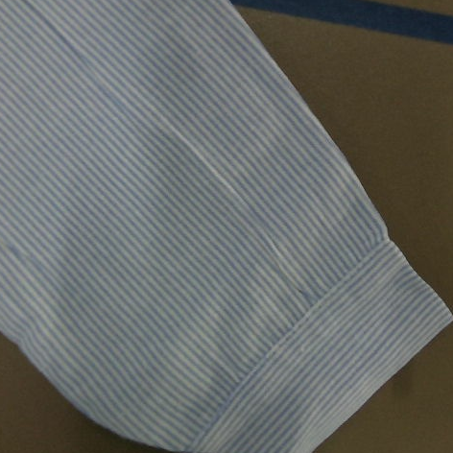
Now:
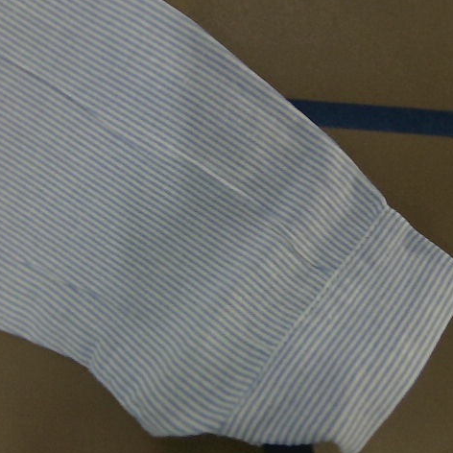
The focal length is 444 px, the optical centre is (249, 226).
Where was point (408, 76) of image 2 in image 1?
out of view
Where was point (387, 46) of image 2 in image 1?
out of view
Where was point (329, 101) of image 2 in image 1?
out of view
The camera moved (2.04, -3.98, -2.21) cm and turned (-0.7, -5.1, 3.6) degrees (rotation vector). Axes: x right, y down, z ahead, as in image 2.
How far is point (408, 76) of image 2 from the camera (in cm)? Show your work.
In image 1: out of view, so can't triangulate
Depth ≈ 17.5 cm
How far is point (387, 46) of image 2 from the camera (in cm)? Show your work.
In image 1: out of view, so can't triangulate
Depth ≈ 17.4 cm
